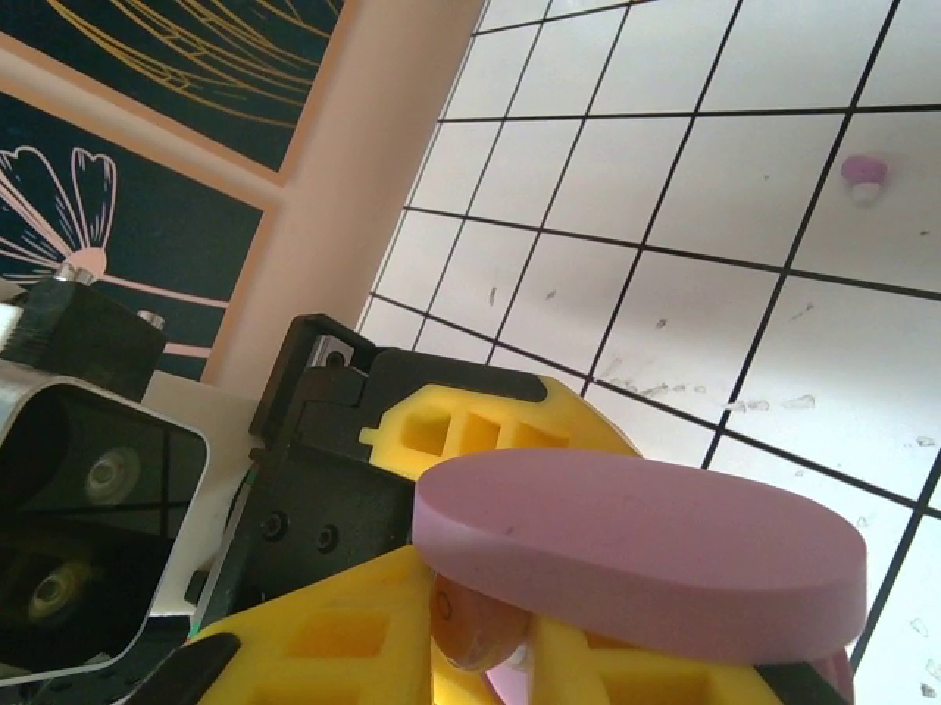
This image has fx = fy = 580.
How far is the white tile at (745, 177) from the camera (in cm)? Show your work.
True size ≈ 9.5 cm
Edge pixels: (716, 254), (769, 116)
Size in pixels = √((769 − 716)² + (254 − 116)²) = 148 px
Distance = focal length × true size / size in pixels = 580 × 9.5 / 148 = 37.2 cm
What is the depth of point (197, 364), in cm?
61.2
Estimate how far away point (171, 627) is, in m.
0.130
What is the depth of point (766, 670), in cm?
5.6
